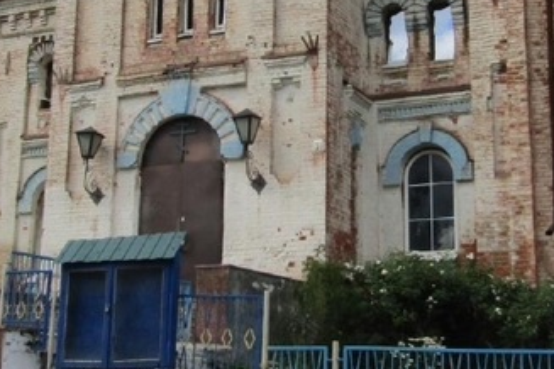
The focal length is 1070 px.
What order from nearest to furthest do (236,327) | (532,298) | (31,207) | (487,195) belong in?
(236,327), (532,298), (487,195), (31,207)

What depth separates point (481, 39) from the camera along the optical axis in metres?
17.9

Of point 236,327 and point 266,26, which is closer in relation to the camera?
point 236,327

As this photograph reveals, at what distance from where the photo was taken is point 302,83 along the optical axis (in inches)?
679

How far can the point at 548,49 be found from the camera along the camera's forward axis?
17660 mm

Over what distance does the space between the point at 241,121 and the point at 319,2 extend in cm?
235

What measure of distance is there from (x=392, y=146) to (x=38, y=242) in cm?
771

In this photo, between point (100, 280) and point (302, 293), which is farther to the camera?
point (302, 293)

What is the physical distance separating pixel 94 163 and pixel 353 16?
515cm

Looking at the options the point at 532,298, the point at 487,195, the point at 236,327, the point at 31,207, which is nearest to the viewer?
the point at 236,327

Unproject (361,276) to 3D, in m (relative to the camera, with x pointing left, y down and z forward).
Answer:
(-1.24, 1.34, 15.64)

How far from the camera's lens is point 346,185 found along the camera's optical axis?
685 inches

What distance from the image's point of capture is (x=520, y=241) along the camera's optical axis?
16830 millimetres

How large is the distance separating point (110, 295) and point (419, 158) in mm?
8190

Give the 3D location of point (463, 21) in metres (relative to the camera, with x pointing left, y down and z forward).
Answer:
(-3.22, -2.82, 18.22)

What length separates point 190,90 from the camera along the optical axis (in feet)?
59.5

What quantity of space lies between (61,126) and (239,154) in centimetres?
366

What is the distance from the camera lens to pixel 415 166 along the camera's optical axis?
18268 mm

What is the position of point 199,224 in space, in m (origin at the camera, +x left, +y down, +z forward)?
(1.27, 0.65, 17.68)

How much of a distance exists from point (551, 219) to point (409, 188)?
250 centimetres

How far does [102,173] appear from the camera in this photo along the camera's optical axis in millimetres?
18492

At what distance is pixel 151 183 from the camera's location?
718 inches

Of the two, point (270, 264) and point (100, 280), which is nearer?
point (100, 280)
